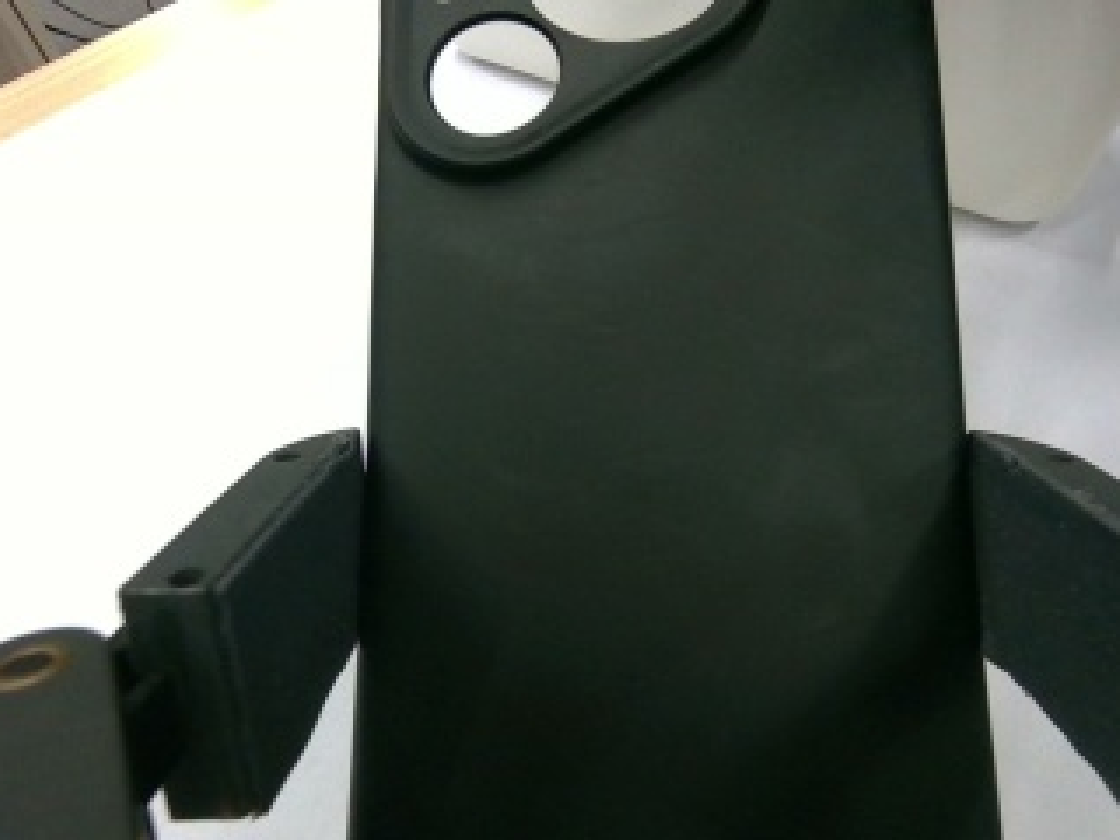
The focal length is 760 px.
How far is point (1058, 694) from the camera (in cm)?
7.3
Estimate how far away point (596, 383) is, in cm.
8.7
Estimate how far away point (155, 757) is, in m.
0.062
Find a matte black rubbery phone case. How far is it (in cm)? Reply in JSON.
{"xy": [673, 624], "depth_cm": 8.5}
